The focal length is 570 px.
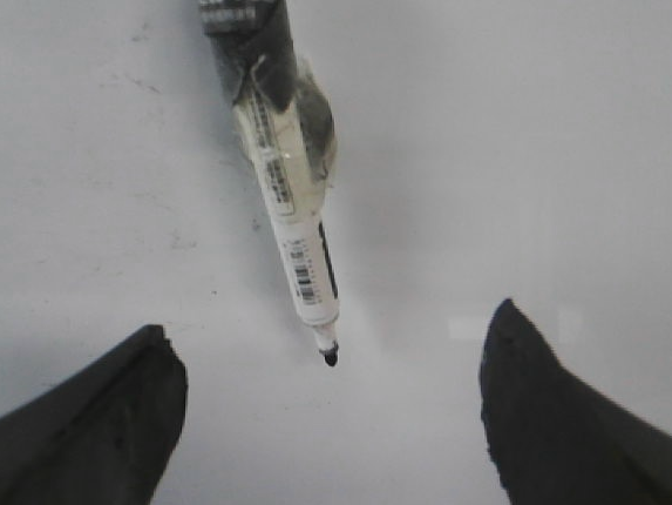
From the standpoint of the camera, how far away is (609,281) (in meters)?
0.21

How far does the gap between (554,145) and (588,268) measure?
0.05 m

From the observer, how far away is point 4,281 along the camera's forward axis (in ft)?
0.64

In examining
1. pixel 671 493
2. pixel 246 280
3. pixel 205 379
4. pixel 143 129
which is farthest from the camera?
pixel 205 379

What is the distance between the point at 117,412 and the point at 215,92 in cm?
10.7

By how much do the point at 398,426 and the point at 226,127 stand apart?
140mm

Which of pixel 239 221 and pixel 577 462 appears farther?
pixel 239 221

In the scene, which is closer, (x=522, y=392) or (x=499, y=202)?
(x=522, y=392)

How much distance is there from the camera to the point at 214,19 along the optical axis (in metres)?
0.13

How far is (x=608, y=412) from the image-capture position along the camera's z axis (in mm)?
83

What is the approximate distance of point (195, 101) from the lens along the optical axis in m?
0.17

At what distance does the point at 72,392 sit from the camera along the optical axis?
0.09 metres

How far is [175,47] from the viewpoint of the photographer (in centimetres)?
16.2

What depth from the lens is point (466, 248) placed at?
19.9 centimetres

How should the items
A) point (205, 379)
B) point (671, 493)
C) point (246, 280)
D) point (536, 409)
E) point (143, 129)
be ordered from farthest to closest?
1. point (205, 379)
2. point (246, 280)
3. point (143, 129)
4. point (536, 409)
5. point (671, 493)

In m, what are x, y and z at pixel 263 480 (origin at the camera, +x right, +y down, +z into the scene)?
(-0.031, 0.097, 0.249)

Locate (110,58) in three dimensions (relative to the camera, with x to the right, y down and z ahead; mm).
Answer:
(-64, -55, 162)

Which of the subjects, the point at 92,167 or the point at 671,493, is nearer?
the point at 671,493

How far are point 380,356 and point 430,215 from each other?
0.06 m

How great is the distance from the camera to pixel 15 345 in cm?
20.8

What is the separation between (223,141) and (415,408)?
0.13m

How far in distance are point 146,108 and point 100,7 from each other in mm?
29

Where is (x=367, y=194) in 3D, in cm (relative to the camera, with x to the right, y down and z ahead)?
(1.0, -1.9, 18.7)
